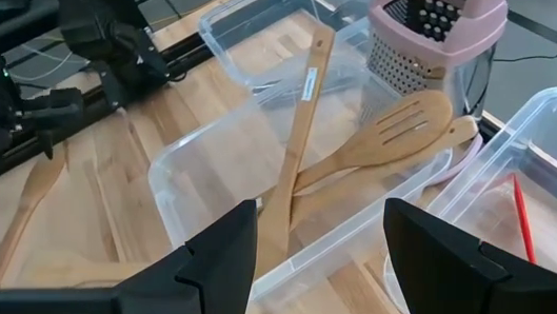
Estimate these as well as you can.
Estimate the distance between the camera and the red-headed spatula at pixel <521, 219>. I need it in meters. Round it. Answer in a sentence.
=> From where the picture was taken, the red-headed spatula at pixel <521, 219> is about 0.36 m away.
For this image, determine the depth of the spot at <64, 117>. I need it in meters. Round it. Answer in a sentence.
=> The spot at <64, 117> is at a depth of 0.44 m.
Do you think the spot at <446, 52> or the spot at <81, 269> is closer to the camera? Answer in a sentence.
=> For the spot at <446, 52> versus the spot at <81, 269>, closer to the camera is the spot at <446, 52>.
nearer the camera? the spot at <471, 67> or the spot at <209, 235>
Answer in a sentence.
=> Weighing the spot at <471, 67> against the spot at <209, 235> for camera distance, the nearer is the spot at <209, 235>.
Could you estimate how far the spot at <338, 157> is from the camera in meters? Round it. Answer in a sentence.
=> The distance from the camera to the spot at <338, 157> comes out to 0.35 m.
